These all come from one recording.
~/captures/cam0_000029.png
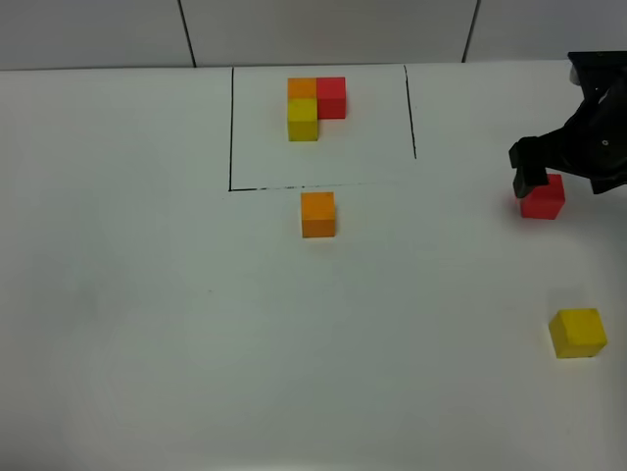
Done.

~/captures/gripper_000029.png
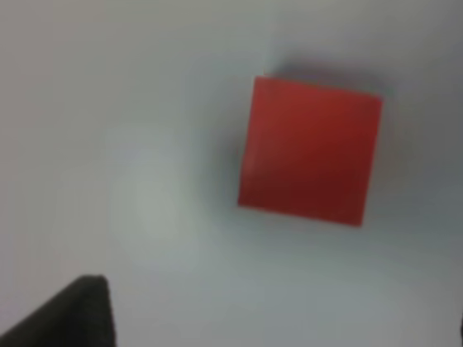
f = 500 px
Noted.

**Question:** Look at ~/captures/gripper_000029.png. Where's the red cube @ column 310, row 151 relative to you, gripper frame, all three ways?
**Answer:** 1.2 cm to the right, then 2.0 cm up, then 4.3 cm forward

